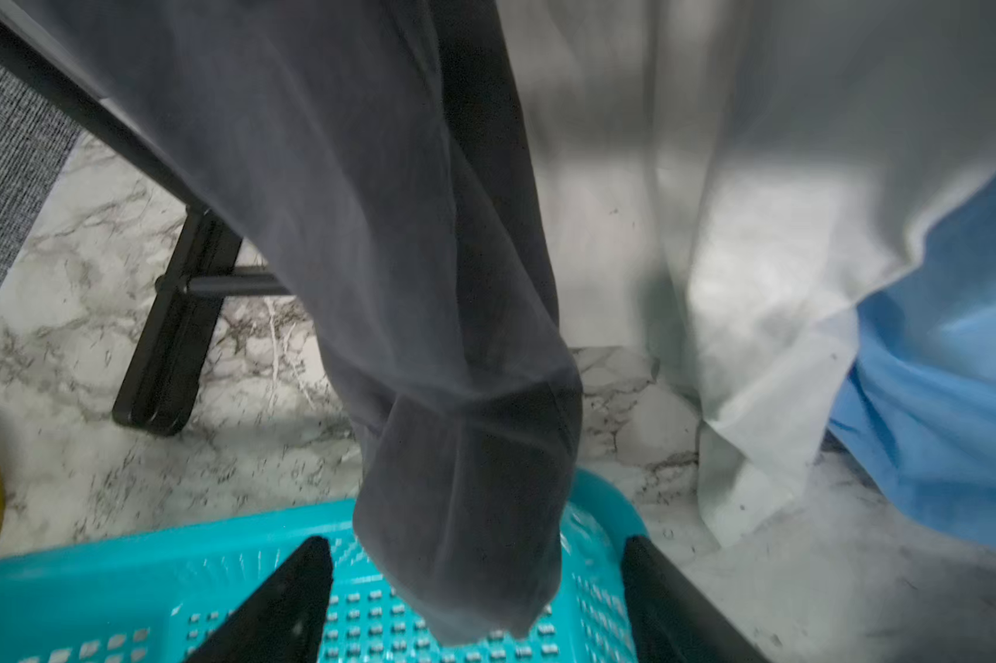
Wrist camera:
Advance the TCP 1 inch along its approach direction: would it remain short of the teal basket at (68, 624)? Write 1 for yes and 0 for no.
1
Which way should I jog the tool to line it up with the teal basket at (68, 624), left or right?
Left for the teal basket at (68, 624).
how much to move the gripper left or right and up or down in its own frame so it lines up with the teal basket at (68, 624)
It's 232 mm left and 145 mm down.
